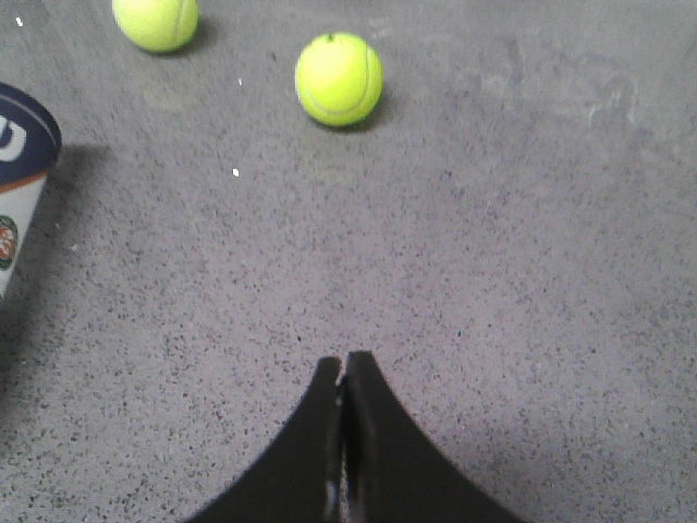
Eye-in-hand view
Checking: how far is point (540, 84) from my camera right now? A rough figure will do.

approximately 474 millimetres

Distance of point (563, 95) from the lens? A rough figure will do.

approximately 466 millimetres

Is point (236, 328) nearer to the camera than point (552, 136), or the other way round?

point (236, 328)

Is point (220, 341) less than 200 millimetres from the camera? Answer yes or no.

no

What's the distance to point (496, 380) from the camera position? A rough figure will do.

approximately 300 millimetres

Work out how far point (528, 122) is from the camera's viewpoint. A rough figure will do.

approximately 440 millimetres

